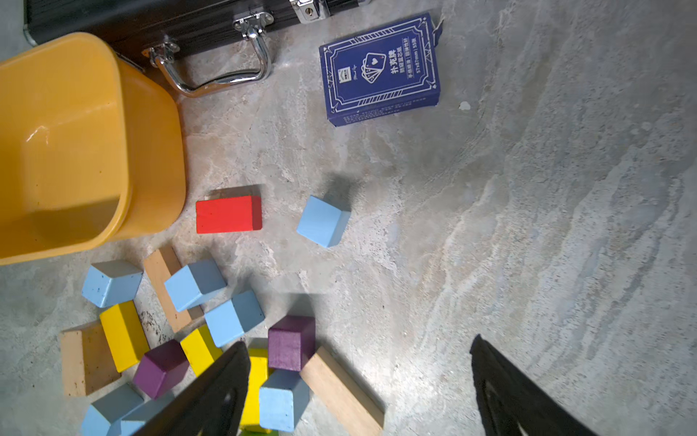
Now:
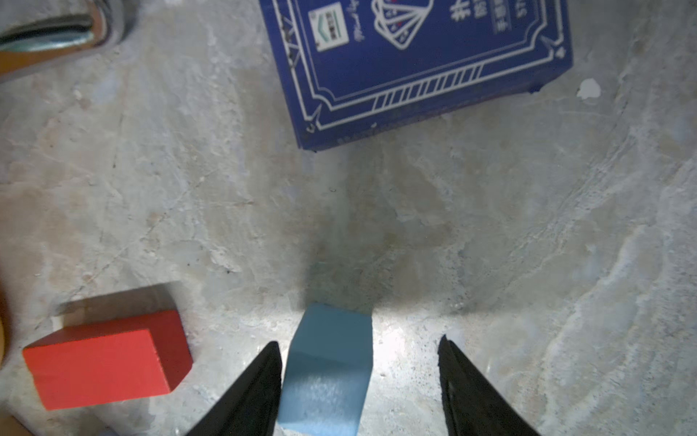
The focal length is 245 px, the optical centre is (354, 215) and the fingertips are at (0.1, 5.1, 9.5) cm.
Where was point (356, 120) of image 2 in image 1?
[351, 109]
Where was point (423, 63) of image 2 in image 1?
[379, 88]
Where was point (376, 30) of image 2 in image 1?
[362, 76]
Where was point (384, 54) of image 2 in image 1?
[364, 85]
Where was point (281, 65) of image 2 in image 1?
[325, 87]
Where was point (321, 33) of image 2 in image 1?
[341, 77]
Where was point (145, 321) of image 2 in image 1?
[248, 196]
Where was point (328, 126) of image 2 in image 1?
[340, 111]
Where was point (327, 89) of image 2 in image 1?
[341, 97]
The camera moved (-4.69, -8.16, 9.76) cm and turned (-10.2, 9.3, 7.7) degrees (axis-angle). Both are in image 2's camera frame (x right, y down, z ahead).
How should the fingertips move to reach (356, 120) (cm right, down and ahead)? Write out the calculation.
Same point in image 1: (351, 109)
Lens distortion: small
Without the rotation = (351, 109) rotated by (10.2, -9.3, -7.7) degrees = (289, 54)
Parallax in x = 289 - 356 = -67 px
Pixels from centre = 289 - 354 = -65 px
Depth = (focal length × move right - pixels from centre × move ahead) / parallax = (245 × (-4.69) - (-65) × 9.76) / (-67) = (-1149.05 - (-634.4)) / (-67) = -514.65 / (-67) = 7.7 cm
Right of the camera ≈ 0.1 cm
Down from the camera ≈ -2.8 cm
Offset = (right, down, depth) - fingertips = (0.1, -2.8, 7.7) - (0.1, 5.1, 9.5) = (0.0, -7.9, -1.8) cm
Between the fingers? no
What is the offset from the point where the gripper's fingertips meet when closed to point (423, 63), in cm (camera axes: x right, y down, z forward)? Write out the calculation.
Same point in image 1: (379, 88)
Lens distortion: small
Without the rotation = (379, 88) rotated by (10.2, -9.3, -7.7) degrees = (317, 26)
Parallax in x = 317 - 423 = -106 px
Pixels from centre = 317 - 354 = -37 px
Depth = (focal length × move right - pixels from centre × move ahead) / parallax = (245 × (-4.69) - (-37) × 9.76) / (-106) = (-1149.05 - (-361.12)) / (-106) = -787.93 / (-106) = 7.4 cm
Right of the camera ≈ 2.1 cm
Down from the camera ≈ -4.3 cm
Offset = (right, down, depth) - fingertips = (2.1, -4.3, 7.4) - (0.1, 5.1, 9.5) = (2.0, -9.4, -2.1) cm
Between the fingers? no
